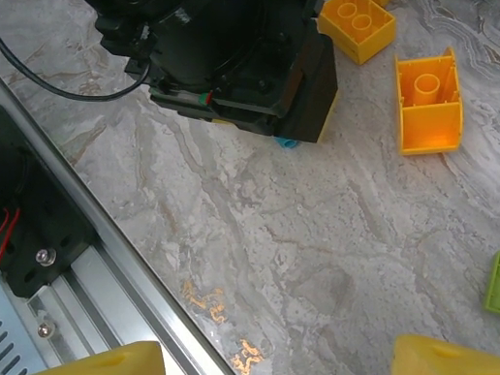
Tell me how far into the scene the orange plastic brick near column 359, row 27 sits, measured from the camera.
(1) 10.4 inches
(2) 18.0 inches
Answer:
1
Which horizontal and vertical shift centers the end effector on the orange plastic brick near column 359, row 27?
(1) right: 2.4 inches and up: 3.0 inches
(2) right: 2.4 inches and down: 3.0 inches
(3) left: 2.4 inches and up: 3.0 inches
(4) left: 2.4 inches and down: 3.0 inches
Answer:
1
